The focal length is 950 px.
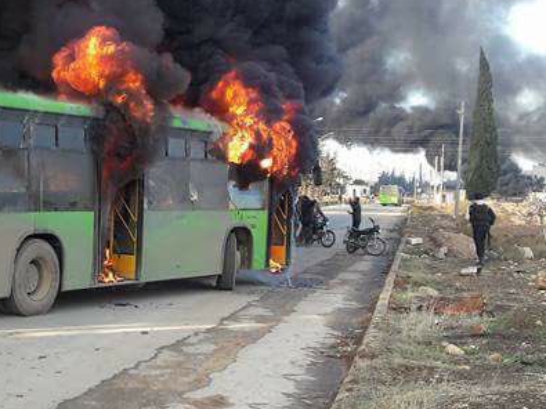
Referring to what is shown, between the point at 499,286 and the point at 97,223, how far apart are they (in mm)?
6841

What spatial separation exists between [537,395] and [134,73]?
787cm

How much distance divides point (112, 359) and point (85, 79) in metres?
5.64

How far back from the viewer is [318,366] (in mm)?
9094

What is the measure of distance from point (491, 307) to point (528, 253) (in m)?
12.3

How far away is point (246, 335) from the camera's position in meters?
10.8

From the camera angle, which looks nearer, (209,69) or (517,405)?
(517,405)

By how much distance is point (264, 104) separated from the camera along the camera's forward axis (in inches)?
632

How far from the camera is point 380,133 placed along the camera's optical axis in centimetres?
6532

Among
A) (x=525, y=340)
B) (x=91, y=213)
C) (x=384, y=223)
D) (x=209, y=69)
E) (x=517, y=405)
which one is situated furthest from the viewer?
(x=384, y=223)

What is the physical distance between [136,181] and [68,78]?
1.91m

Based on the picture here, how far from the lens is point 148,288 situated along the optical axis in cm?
1523

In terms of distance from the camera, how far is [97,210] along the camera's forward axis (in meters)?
12.3

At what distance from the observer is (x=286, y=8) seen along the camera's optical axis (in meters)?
19.4

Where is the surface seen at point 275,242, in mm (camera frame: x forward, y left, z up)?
(17720, -26, -701)

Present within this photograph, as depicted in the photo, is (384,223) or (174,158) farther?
(384,223)

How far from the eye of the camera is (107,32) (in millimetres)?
13671

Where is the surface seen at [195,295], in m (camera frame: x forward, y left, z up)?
(14.55, 1.19, -1.39)

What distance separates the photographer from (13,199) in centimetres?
1077

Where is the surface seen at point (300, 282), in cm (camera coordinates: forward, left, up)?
(1747, -47, -141)

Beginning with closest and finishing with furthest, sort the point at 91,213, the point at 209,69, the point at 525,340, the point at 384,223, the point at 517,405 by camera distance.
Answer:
the point at 517,405 < the point at 525,340 < the point at 91,213 < the point at 209,69 < the point at 384,223

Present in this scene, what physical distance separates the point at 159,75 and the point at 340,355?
5.63 m

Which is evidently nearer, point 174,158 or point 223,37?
point 174,158
